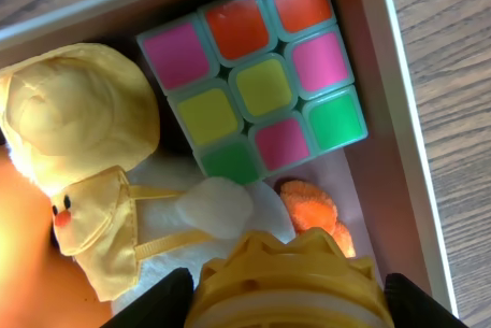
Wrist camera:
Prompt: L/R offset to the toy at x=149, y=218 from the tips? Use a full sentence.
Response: Lining my fingers up with the toy at x=149, y=218 takes a sideways move of 4.6 centimetres left.

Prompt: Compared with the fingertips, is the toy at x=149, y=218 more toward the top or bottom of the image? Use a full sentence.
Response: The toy at x=149, y=218 is nearer the top of the image than the fingertips.

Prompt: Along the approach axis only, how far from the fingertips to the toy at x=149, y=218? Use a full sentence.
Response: The forward distance from the fingertips along the gripper's pointing direction to the toy at x=149, y=218 is 2.5 centimetres.

